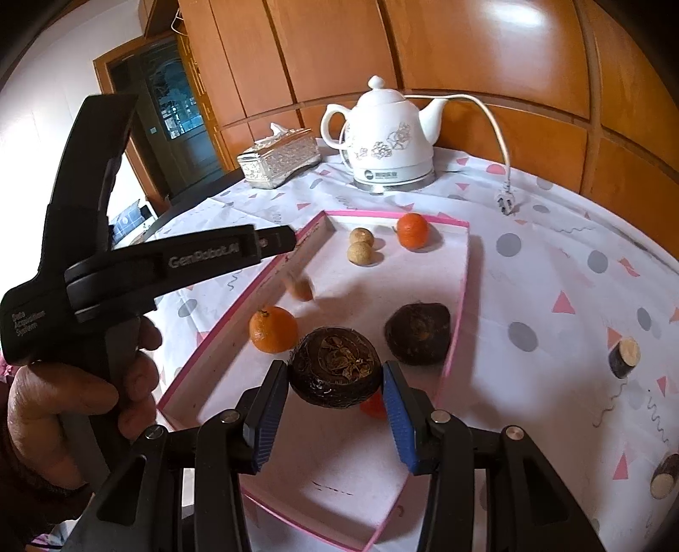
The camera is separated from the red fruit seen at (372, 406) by 5.9 in.
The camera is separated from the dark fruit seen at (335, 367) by 4.4 in.
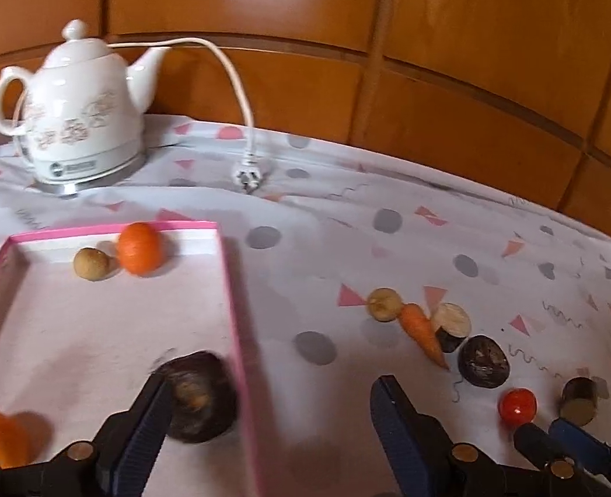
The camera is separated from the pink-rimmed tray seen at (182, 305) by 9.3 in.
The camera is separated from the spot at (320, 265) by 11.7 in.
